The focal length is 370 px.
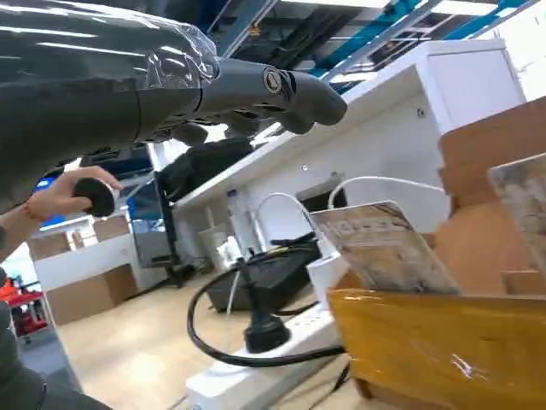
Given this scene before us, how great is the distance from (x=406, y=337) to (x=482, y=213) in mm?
138

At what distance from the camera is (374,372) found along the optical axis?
0.211 metres

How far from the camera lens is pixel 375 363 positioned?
20.9cm

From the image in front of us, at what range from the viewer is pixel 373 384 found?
0.722 ft

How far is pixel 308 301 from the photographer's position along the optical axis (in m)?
0.487

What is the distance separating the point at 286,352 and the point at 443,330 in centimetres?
13.1

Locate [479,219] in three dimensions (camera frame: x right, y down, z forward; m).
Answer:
(0.149, 0.010, 0.270)

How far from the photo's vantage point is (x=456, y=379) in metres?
0.171

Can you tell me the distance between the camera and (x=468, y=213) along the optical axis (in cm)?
28.5

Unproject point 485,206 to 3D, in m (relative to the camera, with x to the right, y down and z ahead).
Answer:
(0.158, 0.001, 0.280)

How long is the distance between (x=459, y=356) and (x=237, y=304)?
42.9cm

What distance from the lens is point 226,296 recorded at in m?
0.577

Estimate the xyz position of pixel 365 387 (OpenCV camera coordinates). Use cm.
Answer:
(5.7, 11.3, 22.7)

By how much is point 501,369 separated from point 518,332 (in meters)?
0.020

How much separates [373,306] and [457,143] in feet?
0.520

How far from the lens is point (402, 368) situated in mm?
195

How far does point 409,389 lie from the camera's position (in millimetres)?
195
